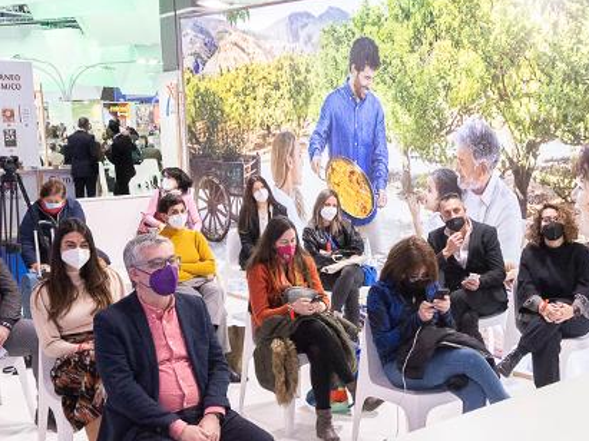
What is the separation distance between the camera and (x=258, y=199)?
599cm

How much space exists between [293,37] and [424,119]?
1638 mm

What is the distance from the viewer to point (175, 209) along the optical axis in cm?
518

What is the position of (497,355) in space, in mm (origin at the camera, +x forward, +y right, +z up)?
(4988, 1342, -882)

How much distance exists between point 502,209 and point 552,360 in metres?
1.47

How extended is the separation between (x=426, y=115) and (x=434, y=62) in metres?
0.39

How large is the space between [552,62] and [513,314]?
5.36 ft

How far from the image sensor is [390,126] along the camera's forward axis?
603 cm

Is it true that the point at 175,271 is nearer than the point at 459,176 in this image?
Yes

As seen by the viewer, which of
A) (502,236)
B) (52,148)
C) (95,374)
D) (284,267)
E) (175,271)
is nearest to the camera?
(175,271)

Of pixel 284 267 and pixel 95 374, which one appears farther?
pixel 284 267

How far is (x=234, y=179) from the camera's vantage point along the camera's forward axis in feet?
25.0

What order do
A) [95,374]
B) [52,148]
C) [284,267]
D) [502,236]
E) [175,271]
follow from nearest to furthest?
[175,271] < [95,374] < [284,267] < [502,236] < [52,148]

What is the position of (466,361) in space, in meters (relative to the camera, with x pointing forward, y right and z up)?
(3.58, 0.81, -0.66)

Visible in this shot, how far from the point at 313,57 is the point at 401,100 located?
106 cm

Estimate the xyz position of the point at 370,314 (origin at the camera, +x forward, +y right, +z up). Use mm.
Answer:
(3711, 380, -446)

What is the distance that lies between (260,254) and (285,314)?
0.38 meters

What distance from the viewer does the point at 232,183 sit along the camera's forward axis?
7.65 m

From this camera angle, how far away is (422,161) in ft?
19.1

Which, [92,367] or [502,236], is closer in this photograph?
[92,367]

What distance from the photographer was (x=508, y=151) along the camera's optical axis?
16.9 feet

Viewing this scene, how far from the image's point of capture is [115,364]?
297cm

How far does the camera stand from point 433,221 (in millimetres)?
5789
